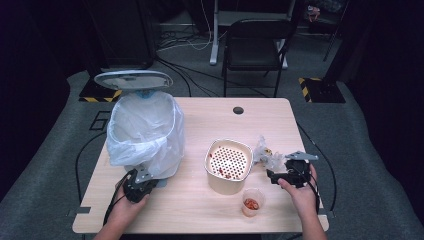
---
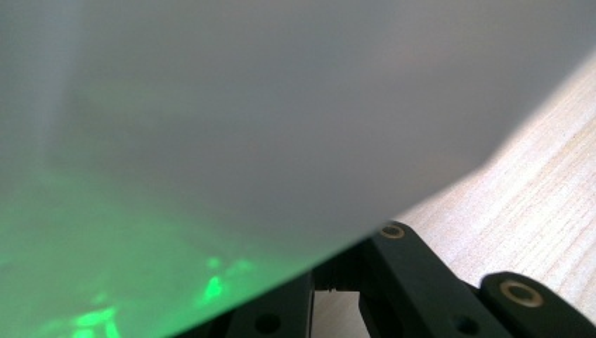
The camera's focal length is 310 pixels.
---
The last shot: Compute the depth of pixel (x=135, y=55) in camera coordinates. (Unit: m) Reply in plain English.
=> 0.159 metres.
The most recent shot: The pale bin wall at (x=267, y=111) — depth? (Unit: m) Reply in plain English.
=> 0.137 metres, roughly.
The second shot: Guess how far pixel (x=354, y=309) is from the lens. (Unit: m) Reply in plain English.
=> The depth is 0.086 metres.
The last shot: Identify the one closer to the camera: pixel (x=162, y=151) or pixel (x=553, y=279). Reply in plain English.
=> Looks like pixel (x=553, y=279).
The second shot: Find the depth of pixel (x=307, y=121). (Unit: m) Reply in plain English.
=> Depth: 0.133 metres.
